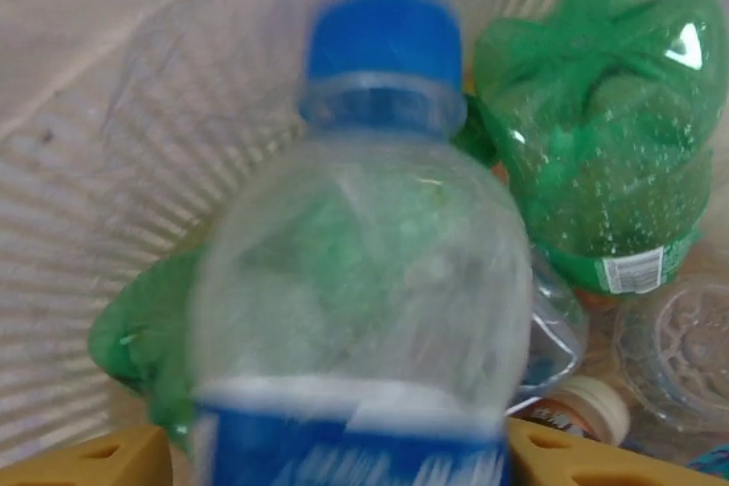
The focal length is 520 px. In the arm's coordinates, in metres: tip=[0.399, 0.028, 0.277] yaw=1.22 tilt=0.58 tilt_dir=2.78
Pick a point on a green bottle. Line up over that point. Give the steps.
Green bottle: pixel (602, 94)
Going straight down, the gripper lands at: (318, 444)
Offset right in the picture ≈ 0.069 m
Offset up in the picture ≈ 0.077 m
Picture right, in the arm's axes = (cos(yaw), sin(yaw)) = (cos(1.22), sin(1.22)) = (0.344, 0.939)
Picture up, in the arm's axes = (-sin(yaw), cos(yaw)) = (-0.939, 0.344)
Move = offset right × picture right + offset up × picture up = 0.069 × (0.344, 0.939) + 0.077 × (-0.939, 0.344) = (-0.049, 0.091) m
Target = tip + move = (0.399, 0.028) + (-0.049, 0.091) = (0.350, 0.119) m
Distance to move = √((-0.049)² + 0.091²) = 0.103 m
Lined up before the move (within 0.02 m)? 0.103 ≥ 0.02, so no
